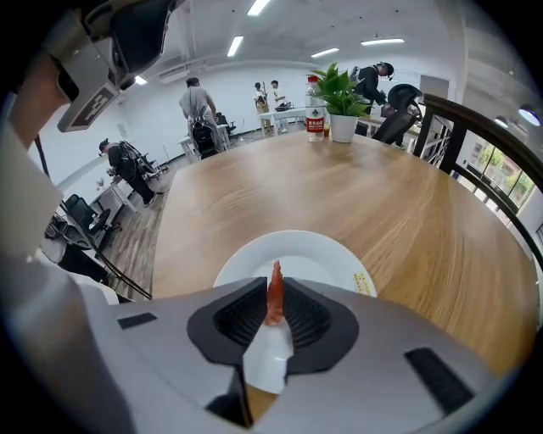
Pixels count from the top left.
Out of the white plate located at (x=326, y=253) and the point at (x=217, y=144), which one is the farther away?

point at (x=217, y=144)

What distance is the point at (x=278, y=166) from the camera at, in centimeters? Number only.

30.0

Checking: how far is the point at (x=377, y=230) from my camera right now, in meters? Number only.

0.138

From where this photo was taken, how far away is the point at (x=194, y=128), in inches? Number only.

53.3

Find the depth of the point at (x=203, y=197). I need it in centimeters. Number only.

25.6

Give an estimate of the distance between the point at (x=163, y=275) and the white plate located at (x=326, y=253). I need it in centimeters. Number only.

21.1

